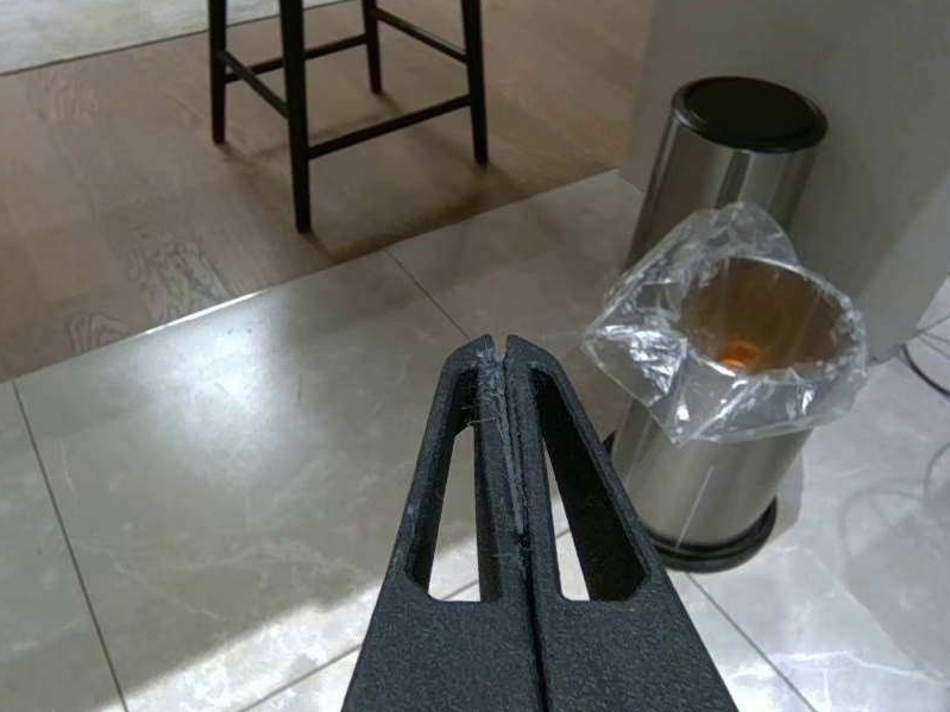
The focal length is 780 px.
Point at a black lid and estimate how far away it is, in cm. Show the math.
Location: (752, 115)
Opposite edges: (673, 101), (826, 127)
Size in pixels = √((826 − 673)² + (127 − 101)²) = 155 px
Physical size ≈ 20.6 cm
Distance from the camera = focal length × physical size / size in pixels = 780 × 20.6 / 155 = 103.7 cm
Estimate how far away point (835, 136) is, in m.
1.10
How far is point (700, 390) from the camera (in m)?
0.72
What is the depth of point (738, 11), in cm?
117.5
